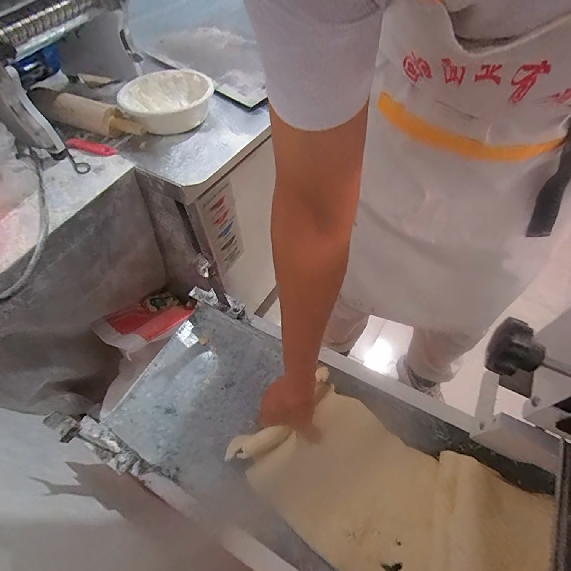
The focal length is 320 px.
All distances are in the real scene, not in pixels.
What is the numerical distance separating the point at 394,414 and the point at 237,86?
81.3 centimetres

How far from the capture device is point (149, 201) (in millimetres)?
749

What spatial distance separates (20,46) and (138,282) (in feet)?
1.865

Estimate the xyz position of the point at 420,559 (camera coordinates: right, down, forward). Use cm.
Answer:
(19.9, 40.6, 48.0)

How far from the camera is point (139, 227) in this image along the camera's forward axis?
2.529 feet

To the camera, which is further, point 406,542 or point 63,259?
point 63,259

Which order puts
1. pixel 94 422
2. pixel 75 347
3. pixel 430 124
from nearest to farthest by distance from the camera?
pixel 430 124 < pixel 94 422 < pixel 75 347

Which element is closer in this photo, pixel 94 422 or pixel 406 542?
pixel 406 542

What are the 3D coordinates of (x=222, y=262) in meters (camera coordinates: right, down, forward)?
(-0.171, -0.062, 0.875)

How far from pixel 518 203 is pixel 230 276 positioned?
0.695 meters

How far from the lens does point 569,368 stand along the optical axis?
339 millimetres

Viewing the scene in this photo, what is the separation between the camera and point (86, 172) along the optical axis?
2.127ft

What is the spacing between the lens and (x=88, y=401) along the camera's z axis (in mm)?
1048

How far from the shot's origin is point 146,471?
1.761ft

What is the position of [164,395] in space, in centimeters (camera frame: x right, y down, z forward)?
(-25.1, 22.7, 67.2)

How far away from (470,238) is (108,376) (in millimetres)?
1164

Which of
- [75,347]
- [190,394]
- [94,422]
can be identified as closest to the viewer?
[94,422]

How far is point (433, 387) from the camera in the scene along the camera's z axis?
3.588 feet

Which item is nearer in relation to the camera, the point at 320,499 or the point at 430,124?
the point at 430,124

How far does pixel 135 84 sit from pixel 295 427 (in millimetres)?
795

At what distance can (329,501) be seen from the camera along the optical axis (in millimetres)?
544

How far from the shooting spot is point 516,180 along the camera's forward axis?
465mm

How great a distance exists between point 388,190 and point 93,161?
1.918ft
